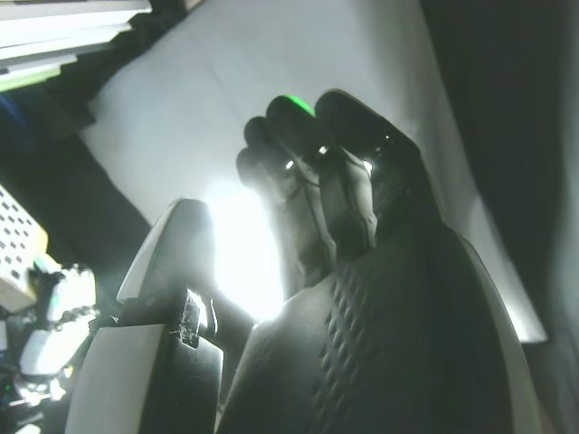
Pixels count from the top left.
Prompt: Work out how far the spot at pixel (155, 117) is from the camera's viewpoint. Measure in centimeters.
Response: Roughly 42.8 centimeters from the viewpoint.

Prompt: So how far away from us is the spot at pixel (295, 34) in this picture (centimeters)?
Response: 30.7 centimeters, roughly.

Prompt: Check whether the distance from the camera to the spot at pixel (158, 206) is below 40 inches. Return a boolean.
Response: true

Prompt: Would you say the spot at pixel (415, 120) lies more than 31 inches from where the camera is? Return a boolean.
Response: false

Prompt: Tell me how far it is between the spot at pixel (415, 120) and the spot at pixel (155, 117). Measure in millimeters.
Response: My estimate is 359 millimeters.

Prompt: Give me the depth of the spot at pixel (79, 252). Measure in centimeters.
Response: About 69.2 centimeters from the camera.

